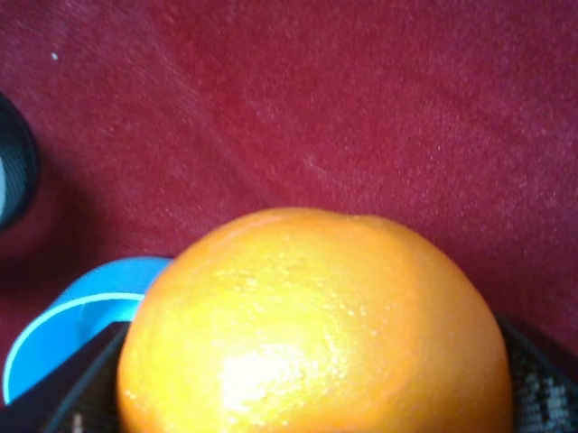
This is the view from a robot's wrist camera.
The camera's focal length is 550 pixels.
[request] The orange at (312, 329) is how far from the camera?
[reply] 78 mm
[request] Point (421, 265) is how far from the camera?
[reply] 89 mm
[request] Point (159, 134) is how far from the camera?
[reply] 260 mm
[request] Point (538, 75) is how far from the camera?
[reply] 251 mm
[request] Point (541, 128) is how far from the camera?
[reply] 260 mm
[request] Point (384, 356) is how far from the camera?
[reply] 77 mm
